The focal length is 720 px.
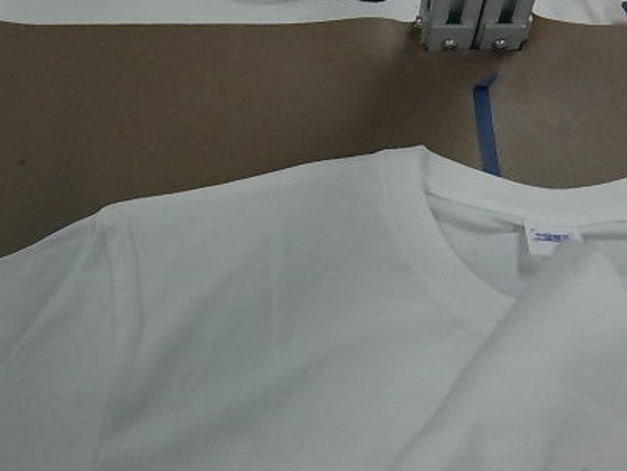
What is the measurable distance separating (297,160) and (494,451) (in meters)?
0.250

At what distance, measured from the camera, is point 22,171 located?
1.377 ft

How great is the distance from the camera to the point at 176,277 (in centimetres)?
38.5

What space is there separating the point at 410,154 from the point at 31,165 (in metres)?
0.224

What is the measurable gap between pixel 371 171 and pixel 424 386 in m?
0.127

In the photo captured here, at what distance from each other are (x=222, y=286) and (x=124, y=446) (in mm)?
91

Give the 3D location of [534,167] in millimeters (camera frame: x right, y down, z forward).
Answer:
(130, -40, 422)

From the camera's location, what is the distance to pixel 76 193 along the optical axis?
413 mm

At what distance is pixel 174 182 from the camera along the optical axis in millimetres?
416

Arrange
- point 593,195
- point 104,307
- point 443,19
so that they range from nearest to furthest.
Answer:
point 104,307 → point 593,195 → point 443,19

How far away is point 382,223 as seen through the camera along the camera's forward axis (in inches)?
15.79

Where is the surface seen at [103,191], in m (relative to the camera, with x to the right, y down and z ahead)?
(-0.122, -0.025, 0.413)

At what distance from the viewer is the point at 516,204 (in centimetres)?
40.8

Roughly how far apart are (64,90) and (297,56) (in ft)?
0.495

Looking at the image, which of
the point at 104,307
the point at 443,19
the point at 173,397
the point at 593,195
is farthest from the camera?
the point at 443,19

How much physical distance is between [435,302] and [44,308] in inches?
8.00

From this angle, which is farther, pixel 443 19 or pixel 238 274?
pixel 443 19

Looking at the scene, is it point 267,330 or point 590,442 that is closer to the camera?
point 590,442

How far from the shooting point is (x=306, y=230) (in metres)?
0.399

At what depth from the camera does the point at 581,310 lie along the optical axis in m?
0.231

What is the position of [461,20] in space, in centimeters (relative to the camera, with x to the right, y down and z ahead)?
(9.3, -13.4, 44.2)

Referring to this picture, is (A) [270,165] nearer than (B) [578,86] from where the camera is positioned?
Yes

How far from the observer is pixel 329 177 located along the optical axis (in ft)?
1.365
